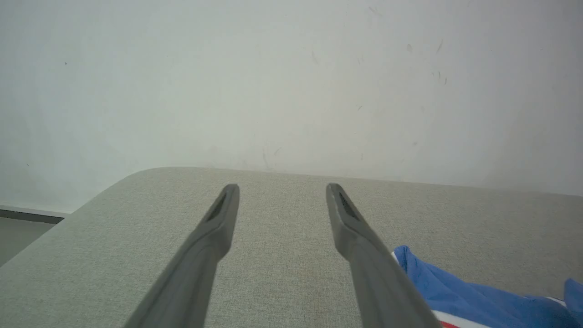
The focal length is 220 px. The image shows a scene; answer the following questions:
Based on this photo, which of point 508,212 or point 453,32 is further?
point 453,32

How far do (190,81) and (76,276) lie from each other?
456 millimetres

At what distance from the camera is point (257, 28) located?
486 mm

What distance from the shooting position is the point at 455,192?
394mm

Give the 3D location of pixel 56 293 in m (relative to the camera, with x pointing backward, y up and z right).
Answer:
(-0.216, -0.142, -0.243)

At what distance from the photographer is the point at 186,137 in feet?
2.07

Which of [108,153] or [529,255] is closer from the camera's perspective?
[529,255]

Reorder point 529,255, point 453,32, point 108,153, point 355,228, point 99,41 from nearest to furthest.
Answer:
1. point 355,228
2. point 529,255
3. point 453,32
4. point 99,41
5. point 108,153

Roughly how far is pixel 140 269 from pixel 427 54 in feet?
2.05

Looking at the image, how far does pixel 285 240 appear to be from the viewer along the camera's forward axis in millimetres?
283

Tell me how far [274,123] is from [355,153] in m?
0.23

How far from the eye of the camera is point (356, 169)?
2.062ft

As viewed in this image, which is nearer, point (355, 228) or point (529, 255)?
point (355, 228)

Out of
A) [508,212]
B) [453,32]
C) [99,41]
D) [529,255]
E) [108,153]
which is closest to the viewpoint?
[529,255]

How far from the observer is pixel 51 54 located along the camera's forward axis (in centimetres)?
54.3

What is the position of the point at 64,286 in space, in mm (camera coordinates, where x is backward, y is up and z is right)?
(-223, -138, -240)

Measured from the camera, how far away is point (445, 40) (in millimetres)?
462

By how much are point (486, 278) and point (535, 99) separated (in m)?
0.52

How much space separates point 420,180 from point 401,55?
0.34 meters

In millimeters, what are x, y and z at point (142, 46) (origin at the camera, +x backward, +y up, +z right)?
(-521, 263, -352)

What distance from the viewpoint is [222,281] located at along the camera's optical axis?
0.756 ft

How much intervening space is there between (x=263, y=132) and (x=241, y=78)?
0.15m

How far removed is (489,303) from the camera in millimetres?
202
